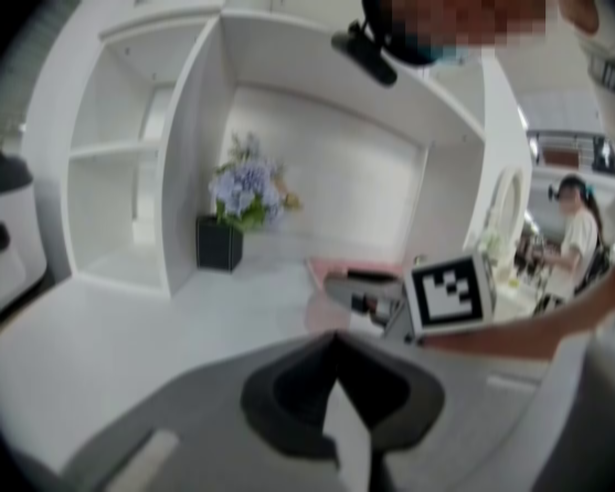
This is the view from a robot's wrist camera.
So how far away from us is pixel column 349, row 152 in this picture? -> Approx. 22.9 inches
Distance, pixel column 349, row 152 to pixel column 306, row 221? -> Approx. 12.5 inches
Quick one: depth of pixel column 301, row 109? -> Approx. 19.3 inches
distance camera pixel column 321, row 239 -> Approx. 27.0 inches
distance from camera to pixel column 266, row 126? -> Approx. 19.2 inches
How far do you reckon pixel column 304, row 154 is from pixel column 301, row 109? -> Approx. 6.4 inches
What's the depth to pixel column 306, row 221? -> Approx. 25.6 inches
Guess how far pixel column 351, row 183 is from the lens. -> Approx. 24.7 inches
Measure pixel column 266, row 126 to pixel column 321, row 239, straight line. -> Approx. 18.4 inches
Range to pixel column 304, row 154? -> Approx. 21.8 inches
